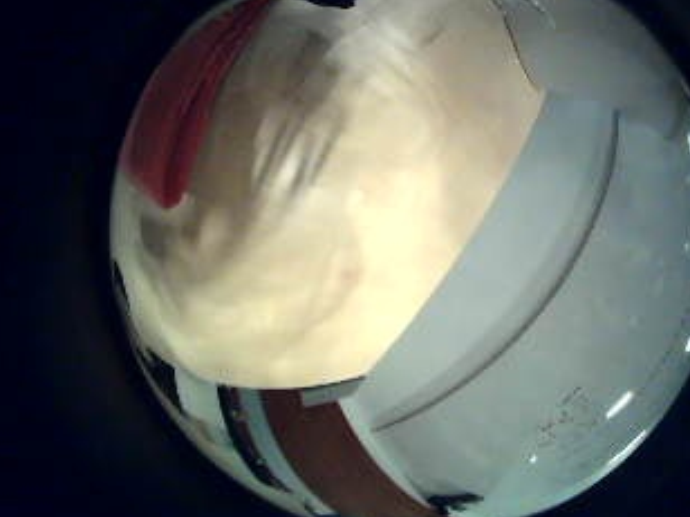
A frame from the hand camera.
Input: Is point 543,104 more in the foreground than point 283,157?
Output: No
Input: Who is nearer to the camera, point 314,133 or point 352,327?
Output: Point 314,133 is closer to the camera.
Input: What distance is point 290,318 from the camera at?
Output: Around 15.4 cm.
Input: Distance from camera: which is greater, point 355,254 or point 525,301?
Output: The more distant is point 525,301.
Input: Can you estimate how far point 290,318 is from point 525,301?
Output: 63.6 cm or so.
